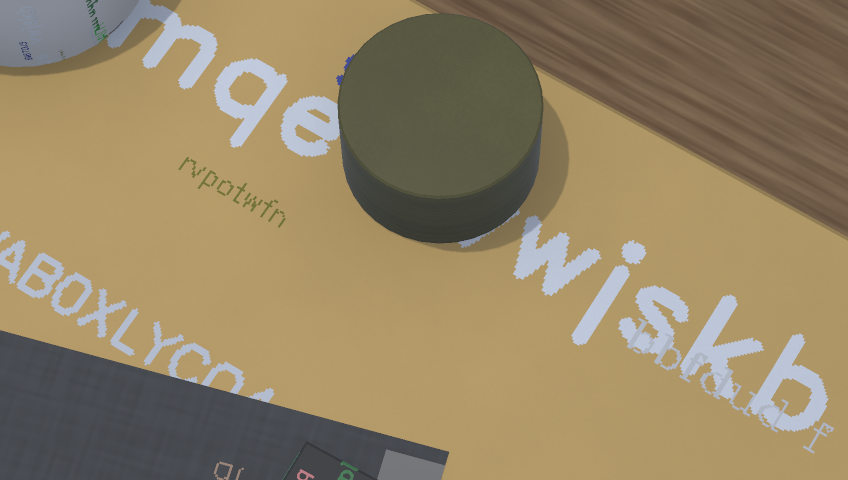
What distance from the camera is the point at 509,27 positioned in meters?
1.602

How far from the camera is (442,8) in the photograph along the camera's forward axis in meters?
1.608

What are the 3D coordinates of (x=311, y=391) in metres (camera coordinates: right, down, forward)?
(-0.032, 0.043, 0.685)

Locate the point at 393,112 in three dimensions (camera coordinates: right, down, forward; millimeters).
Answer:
(-9, -36, 682)

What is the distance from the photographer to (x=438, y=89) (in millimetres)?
685

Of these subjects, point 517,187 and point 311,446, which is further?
point 517,187

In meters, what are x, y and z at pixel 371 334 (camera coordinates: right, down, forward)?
(-0.015, 0.027, 0.692)

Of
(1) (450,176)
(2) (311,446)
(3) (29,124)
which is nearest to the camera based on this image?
(2) (311,446)

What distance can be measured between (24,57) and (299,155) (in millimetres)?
85

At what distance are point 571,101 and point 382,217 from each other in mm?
69

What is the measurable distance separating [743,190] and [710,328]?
0.044 m

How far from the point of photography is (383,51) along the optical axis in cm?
68.9

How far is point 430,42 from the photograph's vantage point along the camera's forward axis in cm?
69.0

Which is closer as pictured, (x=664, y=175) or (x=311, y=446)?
(x=311, y=446)

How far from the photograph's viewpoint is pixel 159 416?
2.240 feet

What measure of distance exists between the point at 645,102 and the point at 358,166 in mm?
917

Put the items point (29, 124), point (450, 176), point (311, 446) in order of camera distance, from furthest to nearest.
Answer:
1. point (29, 124)
2. point (450, 176)
3. point (311, 446)

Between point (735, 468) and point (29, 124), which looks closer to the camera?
point (735, 468)

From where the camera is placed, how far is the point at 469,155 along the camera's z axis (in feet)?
2.220

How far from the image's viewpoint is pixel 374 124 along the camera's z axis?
0.681m

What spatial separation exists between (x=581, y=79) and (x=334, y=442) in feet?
3.053

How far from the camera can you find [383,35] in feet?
2.268

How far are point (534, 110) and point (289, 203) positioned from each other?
3.10 inches
